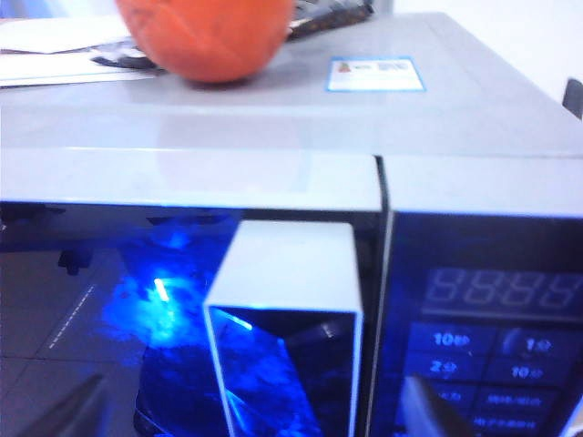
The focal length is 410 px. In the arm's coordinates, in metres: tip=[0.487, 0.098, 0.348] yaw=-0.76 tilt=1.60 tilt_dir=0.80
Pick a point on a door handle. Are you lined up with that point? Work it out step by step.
Door handle: at (282, 319)
Going straight down, the gripper lands at: (257, 378)
Error right in the picture: about 0.006 m
Error up in the picture: about 0.005 m
Picture right, in the arm's axes = (cos(yaw), sin(yaw)) = (cos(-0.76), sin(-0.76)) = (0.725, -0.689)
Picture up, in the arm's axes = (-sin(yaw), cos(yaw)) = (0.689, 0.725)
Move = error right * picture right + error up * picture up = 0.006 * (0.725, -0.689) + 0.005 * (0.689, 0.725) = (0.008, -0.001) m
Goal = tip + move = (0.487, 0.098) + (0.008, -0.001) = (0.495, 0.097) m
Distance to move = sqrt(0.008^2 + (-0.001)^2) = 0.008 m
Lined up (within 0.02 m)? 0.008 < 0.02, so yes
